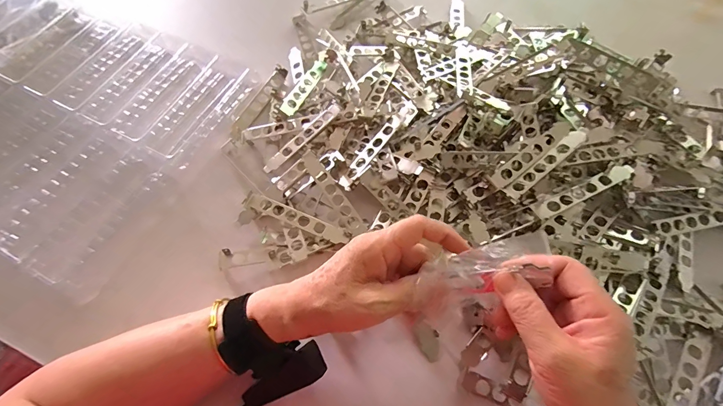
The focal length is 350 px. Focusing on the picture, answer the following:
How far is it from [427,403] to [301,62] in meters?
0.454

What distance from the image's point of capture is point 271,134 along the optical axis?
1.439ft

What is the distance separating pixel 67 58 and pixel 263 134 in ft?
1.078

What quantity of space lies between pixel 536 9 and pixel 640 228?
42.8 cm

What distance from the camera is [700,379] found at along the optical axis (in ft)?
1.042

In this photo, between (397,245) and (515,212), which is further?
(515,212)

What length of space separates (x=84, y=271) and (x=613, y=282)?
548mm

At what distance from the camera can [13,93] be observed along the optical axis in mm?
449

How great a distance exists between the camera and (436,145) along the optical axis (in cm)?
39.7

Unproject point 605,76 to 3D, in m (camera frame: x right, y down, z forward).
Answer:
(0.295, -0.153, 0.423)

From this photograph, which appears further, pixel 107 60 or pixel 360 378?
pixel 107 60

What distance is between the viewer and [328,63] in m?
0.486

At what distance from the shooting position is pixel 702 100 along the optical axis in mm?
465

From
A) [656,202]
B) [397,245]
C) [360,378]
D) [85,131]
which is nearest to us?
[397,245]

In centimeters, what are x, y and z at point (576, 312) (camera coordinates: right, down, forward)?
(14.9, 7.6, 24.2)

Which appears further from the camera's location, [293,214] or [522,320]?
[293,214]

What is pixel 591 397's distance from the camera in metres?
0.214

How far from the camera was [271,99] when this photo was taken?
0.470 m

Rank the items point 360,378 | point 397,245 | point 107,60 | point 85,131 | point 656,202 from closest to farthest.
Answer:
point 397,245, point 360,378, point 656,202, point 85,131, point 107,60

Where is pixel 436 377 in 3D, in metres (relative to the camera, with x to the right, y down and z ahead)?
(0.072, 0.166, 0.334)

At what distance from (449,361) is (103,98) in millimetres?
542

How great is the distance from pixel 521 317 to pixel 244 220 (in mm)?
293

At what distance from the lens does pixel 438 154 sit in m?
0.394
